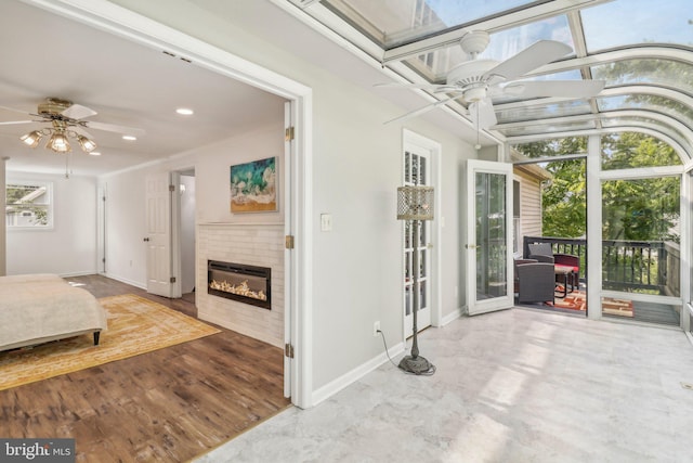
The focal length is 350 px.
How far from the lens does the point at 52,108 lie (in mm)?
3152

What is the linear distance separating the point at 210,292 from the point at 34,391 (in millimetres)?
1979

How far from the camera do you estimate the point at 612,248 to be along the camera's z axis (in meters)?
4.41

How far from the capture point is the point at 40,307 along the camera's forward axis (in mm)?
3293

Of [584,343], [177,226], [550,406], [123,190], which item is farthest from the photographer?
[123,190]

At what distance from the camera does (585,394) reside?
256cm

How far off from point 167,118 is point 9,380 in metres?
2.69

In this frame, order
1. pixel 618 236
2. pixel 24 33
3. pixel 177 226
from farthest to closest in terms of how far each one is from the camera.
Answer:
pixel 177 226 → pixel 618 236 → pixel 24 33

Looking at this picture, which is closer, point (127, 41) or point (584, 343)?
point (127, 41)

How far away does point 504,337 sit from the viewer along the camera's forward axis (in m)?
3.78

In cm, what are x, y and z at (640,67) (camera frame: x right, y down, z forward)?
(233, -130, 274)

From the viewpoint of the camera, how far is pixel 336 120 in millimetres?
2631

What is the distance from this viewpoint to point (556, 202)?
28.5 feet

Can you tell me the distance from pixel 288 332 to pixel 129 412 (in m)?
1.20

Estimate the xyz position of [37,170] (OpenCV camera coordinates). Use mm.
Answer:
(-6490, -1273, 7246)

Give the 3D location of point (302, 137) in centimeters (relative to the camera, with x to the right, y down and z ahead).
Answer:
(-30, -65, 237)

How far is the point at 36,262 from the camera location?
24.8ft

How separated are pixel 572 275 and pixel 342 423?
19.5 feet

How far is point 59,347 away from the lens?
3.61 metres

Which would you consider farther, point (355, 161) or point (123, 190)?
point (123, 190)

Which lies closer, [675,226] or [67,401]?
[67,401]

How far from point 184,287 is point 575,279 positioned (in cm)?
718

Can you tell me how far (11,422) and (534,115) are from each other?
5405 mm
